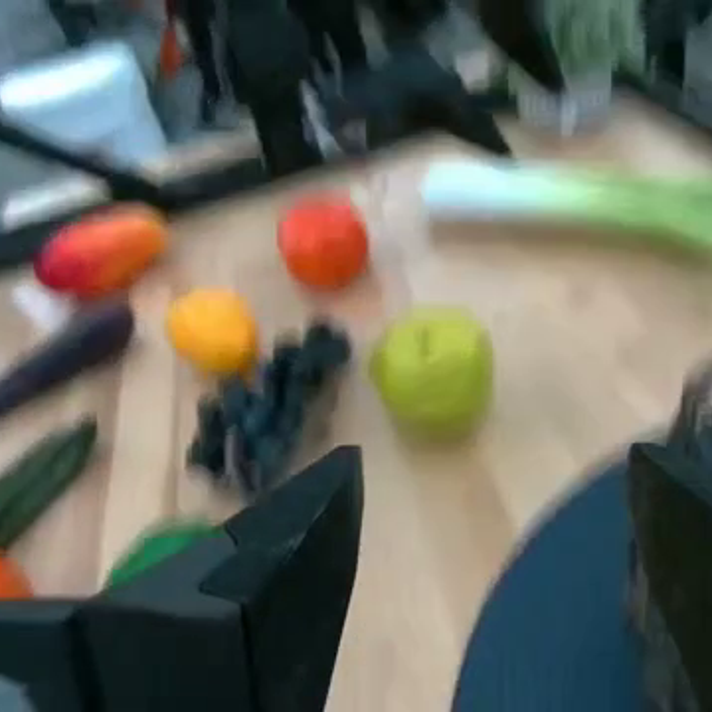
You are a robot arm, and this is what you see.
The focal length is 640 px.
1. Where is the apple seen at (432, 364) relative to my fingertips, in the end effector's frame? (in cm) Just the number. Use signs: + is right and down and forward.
-1.1, 7.2, 23.7
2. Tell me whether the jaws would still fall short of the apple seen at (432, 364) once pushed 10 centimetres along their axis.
yes
